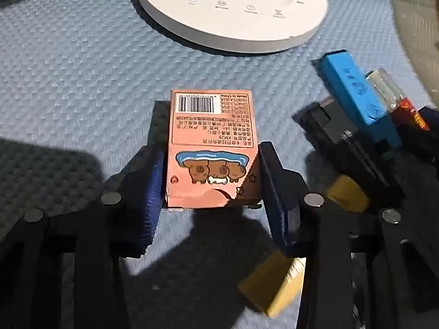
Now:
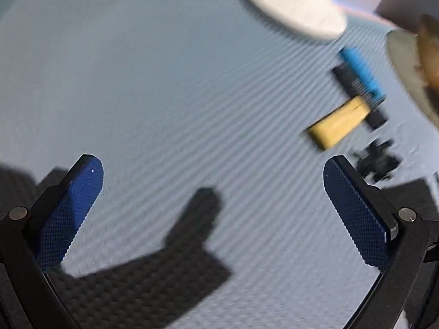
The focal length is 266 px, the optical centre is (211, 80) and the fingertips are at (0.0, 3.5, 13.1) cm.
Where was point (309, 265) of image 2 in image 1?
out of view
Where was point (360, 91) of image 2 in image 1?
[357, 151]
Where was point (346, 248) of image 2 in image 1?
out of view
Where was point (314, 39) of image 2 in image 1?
[271, 49]
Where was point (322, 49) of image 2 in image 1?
[286, 63]
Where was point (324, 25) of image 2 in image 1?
[287, 15]
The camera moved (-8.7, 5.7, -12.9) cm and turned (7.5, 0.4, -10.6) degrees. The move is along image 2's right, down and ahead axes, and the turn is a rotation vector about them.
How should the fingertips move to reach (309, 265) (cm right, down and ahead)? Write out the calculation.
Same point in image 1: out of view, so can't triangulate
Estimated depth ≈ 13.7 cm
Right of the camera ≈ 6.5 cm
Down from the camera ≈ 12.3 cm
From the fingertips = (right, down, depth) − fingertips = (6.5, 12.3, 13.7) − (0.0, 3.5, 13.1) = (6.5, 8.8, 0.6) cm
Would closing now pinch that exact spot? no
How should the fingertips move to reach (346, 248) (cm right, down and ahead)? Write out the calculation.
Same point in image 1: out of view, so can't triangulate
Estimated depth ≈ 14.8 cm
Right of the camera ≈ 9.9 cm
Down from the camera ≈ 12.3 cm
From the fingertips = (right, down, depth) − fingertips = (9.9, 12.3, 14.8) − (0.0, 3.5, 13.1) = (9.9, 8.8, 1.7) cm
Would closing now pinch that exact spot? no
